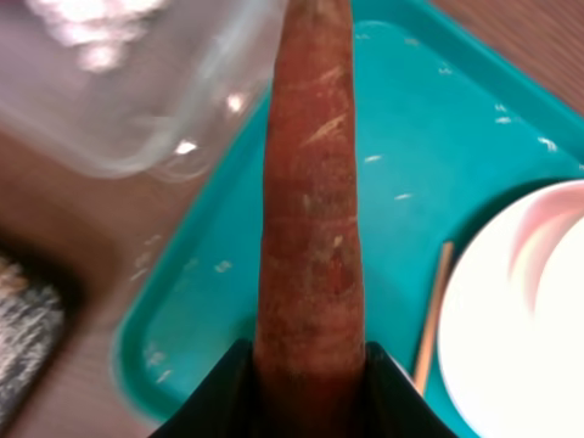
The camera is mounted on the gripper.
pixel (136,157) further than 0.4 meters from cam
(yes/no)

no

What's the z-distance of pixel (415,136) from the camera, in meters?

approximately 0.247 meters

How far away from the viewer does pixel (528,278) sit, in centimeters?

approximately 22.6 centimeters

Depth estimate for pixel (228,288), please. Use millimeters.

approximately 254 millimeters

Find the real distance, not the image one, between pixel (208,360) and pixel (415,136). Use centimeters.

approximately 19.6 centimeters

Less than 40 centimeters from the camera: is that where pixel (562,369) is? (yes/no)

yes

